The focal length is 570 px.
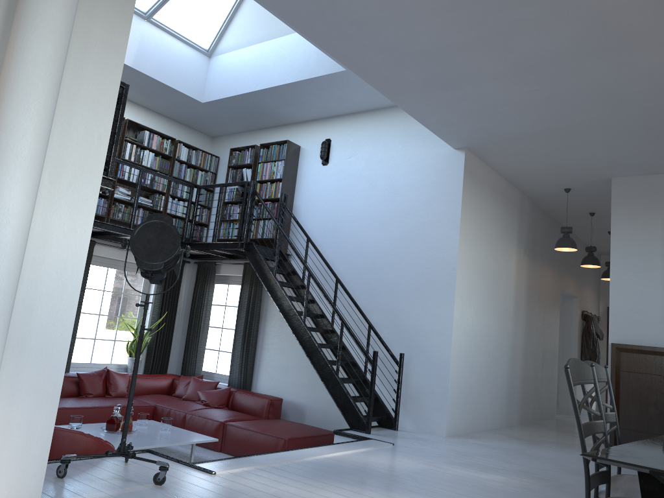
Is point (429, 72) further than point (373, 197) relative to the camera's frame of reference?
No

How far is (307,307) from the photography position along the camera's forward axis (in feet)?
22.0

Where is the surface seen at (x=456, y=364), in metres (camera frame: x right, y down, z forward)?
(1.41, 1.57, 6.52)

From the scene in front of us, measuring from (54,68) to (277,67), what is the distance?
5.11 m

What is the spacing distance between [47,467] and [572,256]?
31.3 feet

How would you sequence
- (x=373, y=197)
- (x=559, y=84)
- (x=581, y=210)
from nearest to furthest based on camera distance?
1. (x=559, y=84)
2. (x=373, y=197)
3. (x=581, y=210)

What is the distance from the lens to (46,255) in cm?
281

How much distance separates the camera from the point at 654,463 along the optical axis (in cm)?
153

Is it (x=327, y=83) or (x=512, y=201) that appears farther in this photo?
(x=512, y=201)

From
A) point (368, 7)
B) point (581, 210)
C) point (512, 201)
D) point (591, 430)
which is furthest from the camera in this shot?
point (581, 210)

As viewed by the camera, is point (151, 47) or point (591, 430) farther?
point (151, 47)

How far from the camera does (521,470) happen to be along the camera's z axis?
4863 millimetres

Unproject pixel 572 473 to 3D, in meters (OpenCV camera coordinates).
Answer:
(2.08, 2.14, 4.97)

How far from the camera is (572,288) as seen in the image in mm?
10632

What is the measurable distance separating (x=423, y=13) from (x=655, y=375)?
5.05 metres

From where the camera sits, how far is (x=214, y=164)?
942 cm

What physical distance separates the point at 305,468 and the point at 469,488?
1155mm

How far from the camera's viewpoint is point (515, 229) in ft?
26.9

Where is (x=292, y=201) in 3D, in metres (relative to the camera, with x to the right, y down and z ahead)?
(-0.58, -0.35, 8.30)

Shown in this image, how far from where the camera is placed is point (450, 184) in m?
6.88

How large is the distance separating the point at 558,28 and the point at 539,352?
6.07m

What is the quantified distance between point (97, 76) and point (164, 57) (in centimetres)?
501

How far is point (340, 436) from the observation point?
225 inches
